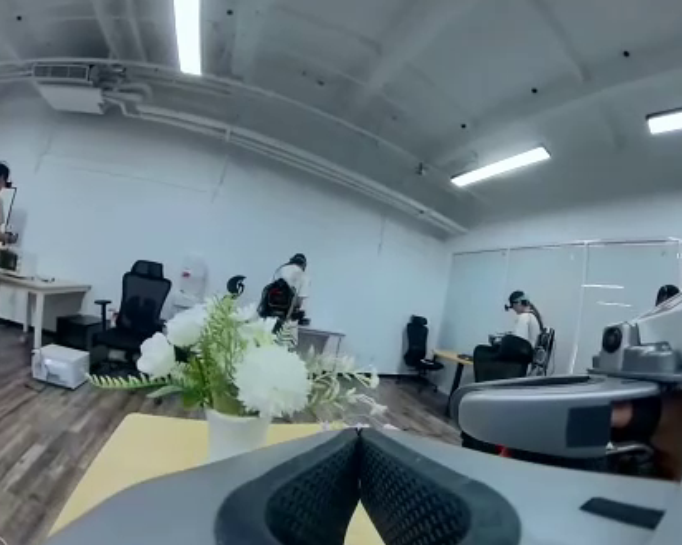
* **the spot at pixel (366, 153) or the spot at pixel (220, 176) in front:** the spot at pixel (220, 176)
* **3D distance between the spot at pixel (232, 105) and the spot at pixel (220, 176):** 104 cm
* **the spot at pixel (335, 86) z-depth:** 326 cm
